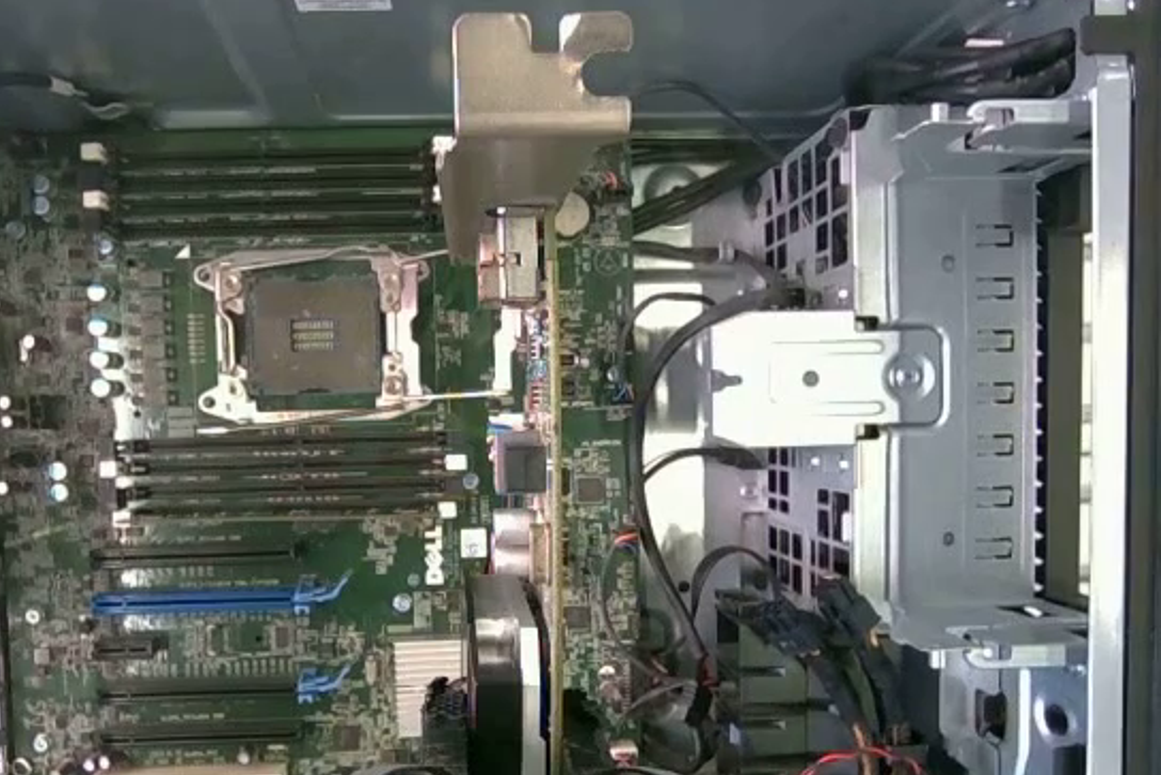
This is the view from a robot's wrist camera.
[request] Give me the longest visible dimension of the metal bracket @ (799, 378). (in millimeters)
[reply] approximately 86 mm
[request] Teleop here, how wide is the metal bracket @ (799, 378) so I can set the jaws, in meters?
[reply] approximately 0.047 m
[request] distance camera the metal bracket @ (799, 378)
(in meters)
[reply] approximately 0.300 m
